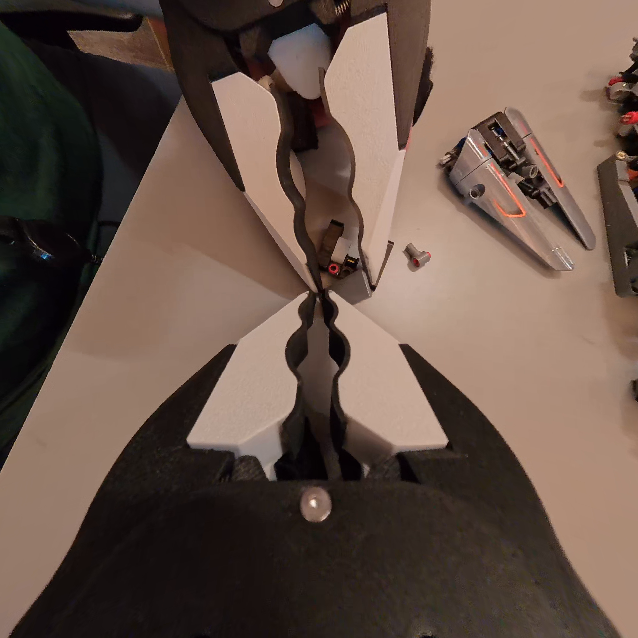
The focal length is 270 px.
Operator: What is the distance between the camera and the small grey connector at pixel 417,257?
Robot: 16.4 cm
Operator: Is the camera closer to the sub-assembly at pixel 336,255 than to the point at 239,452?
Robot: no
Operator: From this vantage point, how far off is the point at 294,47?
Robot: 11.0 cm
